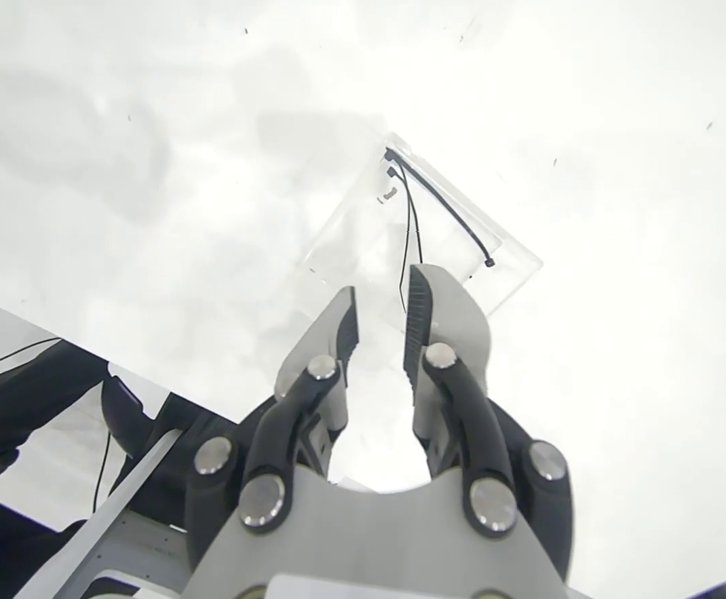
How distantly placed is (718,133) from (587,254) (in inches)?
3.26

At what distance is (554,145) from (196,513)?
0.204 meters

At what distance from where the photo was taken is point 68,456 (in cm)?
131.1

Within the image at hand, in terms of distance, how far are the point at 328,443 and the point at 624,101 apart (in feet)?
0.677

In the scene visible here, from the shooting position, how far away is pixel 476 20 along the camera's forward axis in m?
0.132

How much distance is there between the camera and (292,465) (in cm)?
6.6

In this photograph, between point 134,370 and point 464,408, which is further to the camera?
point 134,370

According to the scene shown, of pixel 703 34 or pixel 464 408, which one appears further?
pixel 703 34

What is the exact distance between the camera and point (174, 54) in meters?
0.148

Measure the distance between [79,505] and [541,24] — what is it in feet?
6.947

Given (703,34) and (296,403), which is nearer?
(296,403)

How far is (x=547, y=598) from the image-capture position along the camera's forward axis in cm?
4.9

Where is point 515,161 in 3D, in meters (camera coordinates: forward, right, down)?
(0.155, 0.083, -0.076)

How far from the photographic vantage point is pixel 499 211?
6.59 inches

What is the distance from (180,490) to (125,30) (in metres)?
0.737

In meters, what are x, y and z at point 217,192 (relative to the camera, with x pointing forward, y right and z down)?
(0.175, -0.082, -0.062)

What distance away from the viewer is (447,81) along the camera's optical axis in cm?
14.3

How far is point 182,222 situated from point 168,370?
11.4 cm

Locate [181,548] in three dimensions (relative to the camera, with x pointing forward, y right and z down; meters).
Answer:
(0.589, -0.324, 0.447)

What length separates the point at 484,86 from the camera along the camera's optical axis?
0.143 meters

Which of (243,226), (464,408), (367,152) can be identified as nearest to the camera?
(464,408)

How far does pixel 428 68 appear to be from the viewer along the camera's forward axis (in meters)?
0.141

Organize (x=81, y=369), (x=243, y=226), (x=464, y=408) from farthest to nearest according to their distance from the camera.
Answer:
(x=81, y=369)
(x=243, y=226)
(x=464, y=408)
